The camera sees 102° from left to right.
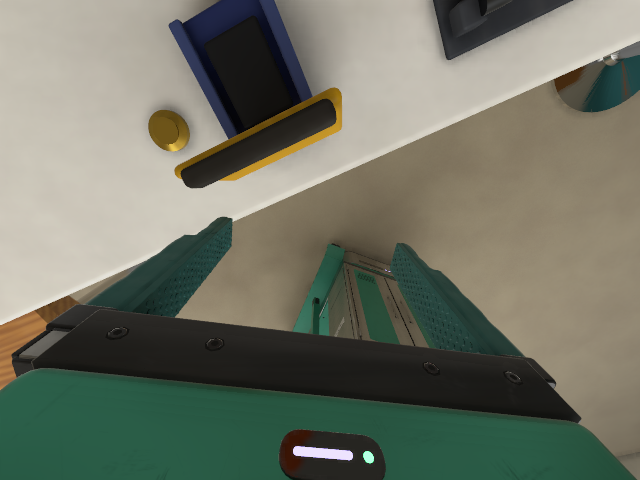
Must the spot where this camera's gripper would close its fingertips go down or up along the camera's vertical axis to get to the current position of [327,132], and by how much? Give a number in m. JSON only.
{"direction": "up", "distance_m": 0.126}

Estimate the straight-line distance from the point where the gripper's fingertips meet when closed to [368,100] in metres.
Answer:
0.266

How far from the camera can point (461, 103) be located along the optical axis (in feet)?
1.206

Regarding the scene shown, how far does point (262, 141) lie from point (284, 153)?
105mm

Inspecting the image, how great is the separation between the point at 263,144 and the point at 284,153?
0.344 ft

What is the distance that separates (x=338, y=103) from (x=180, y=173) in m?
0.143

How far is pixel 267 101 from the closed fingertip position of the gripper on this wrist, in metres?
0.216

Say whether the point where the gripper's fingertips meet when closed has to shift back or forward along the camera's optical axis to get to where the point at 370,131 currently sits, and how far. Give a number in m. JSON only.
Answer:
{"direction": "forward", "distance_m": 0.174}

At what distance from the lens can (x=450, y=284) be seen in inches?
5.89

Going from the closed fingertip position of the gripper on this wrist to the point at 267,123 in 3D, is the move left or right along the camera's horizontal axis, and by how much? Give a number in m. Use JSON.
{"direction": "left", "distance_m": 0.038}

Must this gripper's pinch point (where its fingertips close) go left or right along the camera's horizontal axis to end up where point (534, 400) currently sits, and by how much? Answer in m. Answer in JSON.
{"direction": "right", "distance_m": 0.060}

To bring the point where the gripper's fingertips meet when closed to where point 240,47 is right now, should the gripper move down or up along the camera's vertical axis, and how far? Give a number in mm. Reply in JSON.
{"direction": "up", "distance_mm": 225}

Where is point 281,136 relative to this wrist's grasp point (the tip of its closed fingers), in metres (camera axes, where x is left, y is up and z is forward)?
(0.026, 0.085, -0.004)

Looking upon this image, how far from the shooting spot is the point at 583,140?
1204 mm

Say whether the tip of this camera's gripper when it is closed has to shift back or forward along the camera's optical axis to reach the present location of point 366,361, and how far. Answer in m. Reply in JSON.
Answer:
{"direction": "back", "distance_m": 0.138}

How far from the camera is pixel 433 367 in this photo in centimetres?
7.2

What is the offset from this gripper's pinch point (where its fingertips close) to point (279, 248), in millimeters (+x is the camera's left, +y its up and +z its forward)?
(217, -43, 1217)

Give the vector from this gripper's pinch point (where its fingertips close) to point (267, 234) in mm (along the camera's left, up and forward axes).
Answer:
(276, 33, 1188)

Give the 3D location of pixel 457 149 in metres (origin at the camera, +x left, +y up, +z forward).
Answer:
(-0.645, 0.425, 1.226)

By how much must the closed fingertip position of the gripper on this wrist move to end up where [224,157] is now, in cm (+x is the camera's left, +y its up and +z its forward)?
(7.3, 7.0, 0.3)
